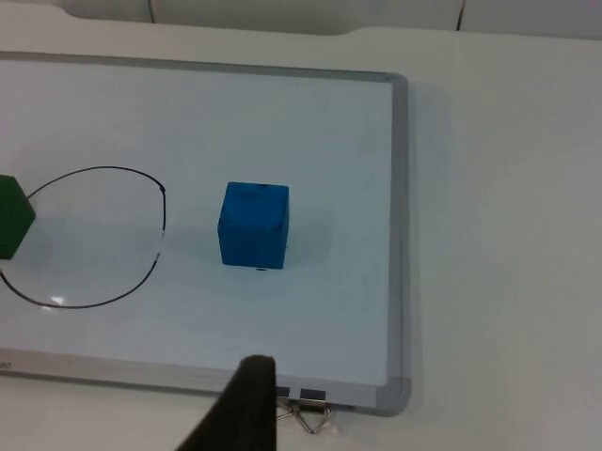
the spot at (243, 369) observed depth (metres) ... 0.109
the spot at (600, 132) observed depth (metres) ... 0.580
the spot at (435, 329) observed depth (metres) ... 0.435
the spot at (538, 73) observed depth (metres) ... 0.647
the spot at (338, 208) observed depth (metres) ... 0.508
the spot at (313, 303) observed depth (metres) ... 0.444
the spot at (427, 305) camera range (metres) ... 0.449
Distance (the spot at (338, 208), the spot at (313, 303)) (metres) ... 0.104
